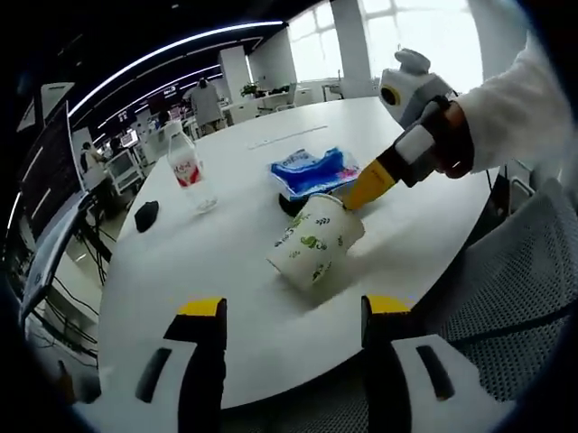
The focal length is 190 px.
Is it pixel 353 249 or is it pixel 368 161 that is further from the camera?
pixel 368 161

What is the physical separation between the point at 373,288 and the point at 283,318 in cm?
9.6

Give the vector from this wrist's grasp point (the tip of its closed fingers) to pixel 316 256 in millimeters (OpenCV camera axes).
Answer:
(22, -14, 43)

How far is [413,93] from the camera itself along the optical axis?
0.126 m

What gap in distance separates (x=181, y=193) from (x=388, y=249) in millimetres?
469

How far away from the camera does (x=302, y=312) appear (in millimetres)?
170

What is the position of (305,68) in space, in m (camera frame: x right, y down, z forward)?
(0.251, -3.399, 3.428)

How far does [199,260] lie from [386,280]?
243mm

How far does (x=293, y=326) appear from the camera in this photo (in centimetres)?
16.0

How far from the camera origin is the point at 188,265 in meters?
0.238

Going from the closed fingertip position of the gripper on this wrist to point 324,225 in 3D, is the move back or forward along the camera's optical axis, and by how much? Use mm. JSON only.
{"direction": "forward", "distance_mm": 49}

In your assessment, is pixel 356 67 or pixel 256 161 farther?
pixel 356 67

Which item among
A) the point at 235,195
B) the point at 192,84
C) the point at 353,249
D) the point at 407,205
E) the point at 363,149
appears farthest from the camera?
the point at 192,84

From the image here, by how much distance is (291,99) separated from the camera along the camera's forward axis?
291.5 cm

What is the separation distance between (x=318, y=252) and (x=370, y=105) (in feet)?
3.541

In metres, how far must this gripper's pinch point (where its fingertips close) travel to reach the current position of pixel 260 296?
0.083

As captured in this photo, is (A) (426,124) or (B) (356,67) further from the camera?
(B) (356,67)

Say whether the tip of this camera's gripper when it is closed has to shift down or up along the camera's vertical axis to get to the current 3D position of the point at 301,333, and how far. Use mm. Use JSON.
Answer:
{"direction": "down", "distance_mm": 59}

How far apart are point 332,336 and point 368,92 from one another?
6.644ft

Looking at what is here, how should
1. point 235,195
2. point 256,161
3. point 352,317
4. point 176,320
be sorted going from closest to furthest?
point 176,320, point 352,317, point 235,195, point 256,161

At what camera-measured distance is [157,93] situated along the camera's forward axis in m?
2.054

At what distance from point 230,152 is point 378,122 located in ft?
1.836

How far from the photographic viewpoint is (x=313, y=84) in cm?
331.7

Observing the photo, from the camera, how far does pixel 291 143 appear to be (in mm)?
533

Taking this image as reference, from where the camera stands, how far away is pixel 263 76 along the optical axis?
495.8 cm

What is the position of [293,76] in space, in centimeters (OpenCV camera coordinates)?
(-4.4, -353.4, 390.0)

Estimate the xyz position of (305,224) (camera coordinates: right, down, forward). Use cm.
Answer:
(1.0, 0.8, 18.1)
